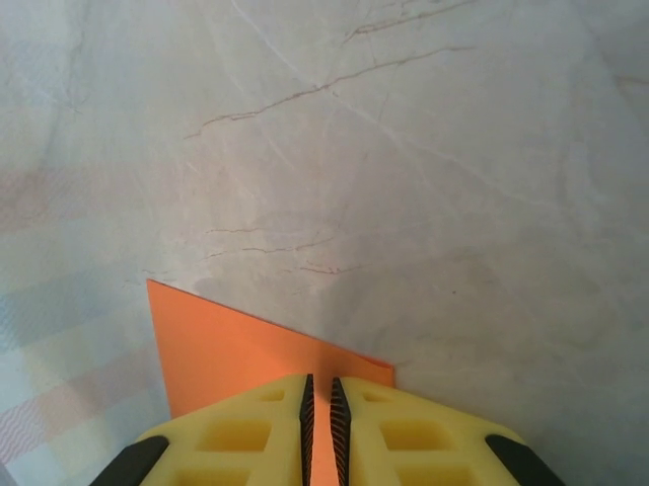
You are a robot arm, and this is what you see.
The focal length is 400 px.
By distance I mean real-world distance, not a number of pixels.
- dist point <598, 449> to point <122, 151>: 138 millimetres
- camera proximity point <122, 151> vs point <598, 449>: point <598, 449>
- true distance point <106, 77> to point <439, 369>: 124 millimetres
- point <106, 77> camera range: 121 millimetres
